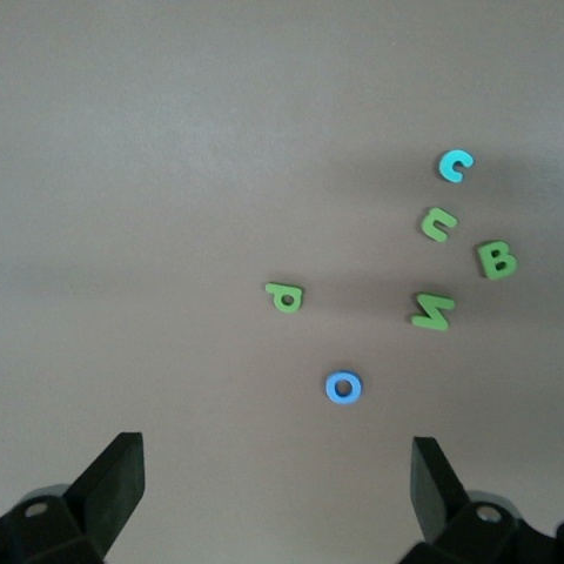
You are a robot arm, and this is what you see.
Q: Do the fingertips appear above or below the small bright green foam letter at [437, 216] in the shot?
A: Below.
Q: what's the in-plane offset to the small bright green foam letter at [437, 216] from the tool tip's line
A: Right: 11.8 cm, up: 10.1 cm.
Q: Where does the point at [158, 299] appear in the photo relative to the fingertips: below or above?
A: Above.
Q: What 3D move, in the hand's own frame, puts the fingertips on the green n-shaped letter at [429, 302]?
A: Right: 11.7 cm, up: 2.8 cm, forward: 23.7 cm.
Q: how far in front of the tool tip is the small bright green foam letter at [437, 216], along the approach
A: 22.3 cm.
